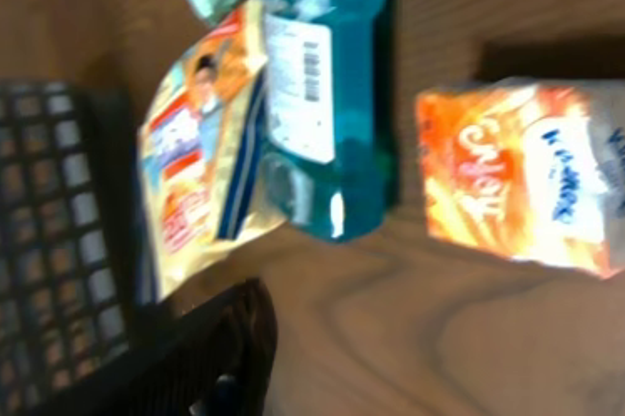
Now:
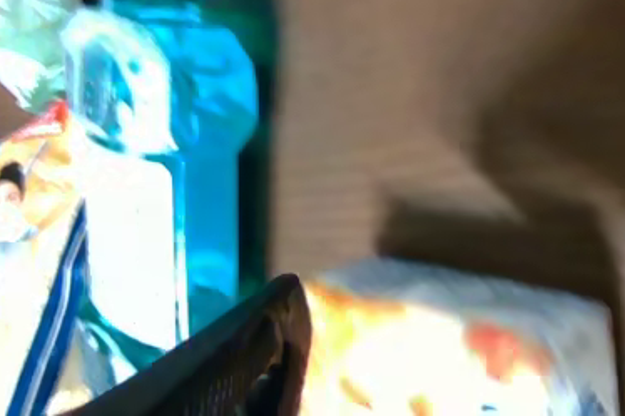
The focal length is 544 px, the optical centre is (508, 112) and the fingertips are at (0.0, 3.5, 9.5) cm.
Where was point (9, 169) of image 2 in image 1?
[205, 59]
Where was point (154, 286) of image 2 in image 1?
[319, 117]
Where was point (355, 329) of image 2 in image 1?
[464, 111]
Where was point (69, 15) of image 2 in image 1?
out of view
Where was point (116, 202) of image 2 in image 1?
[292, 57]
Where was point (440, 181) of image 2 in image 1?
[519, 22]
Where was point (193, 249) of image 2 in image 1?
[343, 98]
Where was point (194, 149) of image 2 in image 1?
[346, 12]
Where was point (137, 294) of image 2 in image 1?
[307, 124]
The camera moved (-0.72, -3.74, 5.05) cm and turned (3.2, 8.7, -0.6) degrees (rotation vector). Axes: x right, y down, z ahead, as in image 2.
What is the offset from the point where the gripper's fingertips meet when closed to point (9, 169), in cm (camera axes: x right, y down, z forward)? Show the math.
Same point in image 1: (205, 59)
Lens distortion: small
With the camera's turn undone = (205, 59) rotated by (-3.2, -8.7, 0.6) degrees = (88, 82)
Shift in y = 82 - 169 = -87 px
Pixels from centre = 82 - 112 = -30 px
Depth = (focal length * move down - pixels from centre * move ahead) / shift = (544 * (-3.74) - (-30) * 5.05) / (-87) = (-2034.56 - (-151.5)) / (-87) = -1883.06 / (-87) = 21.6 cm
Right of the camera: about -20.1 cm
Down from the camera: about 2.3 cm
Offset = (right, down, depth) - fingertips = (-20.1, 2.3, 21.6) - (0.0, 3.5, 9.5) = (-20.1, -1.2, 12.1) cm
Is that point where the fingertips would close? no
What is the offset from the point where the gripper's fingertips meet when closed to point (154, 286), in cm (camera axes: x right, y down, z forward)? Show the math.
Same point in image 1: (319, 117)
Lens distortion: small
With the camera's turn undone = (319, 117) rotated by (-3.2, -8.7, 0.6) degrees = (220, 146)
Shift in y = 146 - 286 = -140 px
Pixels from centre = 146 - 112 = 34 px
Depth = (focal length * move down - pixels from centre * move ahead) / shift = (544 * (-3.74) - 34 * 5.05) / (-140) = (-2034.56 - 171.7) / (-140) = -2206.26 / (-140) = 15.8 cm
Right of the camera = (x - centre x) * depth / focal length = (154 - 508) * 15.8 / 544 = -10.3 cm
Down from the camera = (y - centre y) * depth / focal length = (286 - 112) * 15.8 / 544 = 5.1 cm
Offset = (right, down, depth) - fingertips = (-10.3, 5.1, 15.8) - (0.0, 3.5, 9.5) = (-10.3, 1.6, 6.3) cm
Is that point where the fingertips would close? no
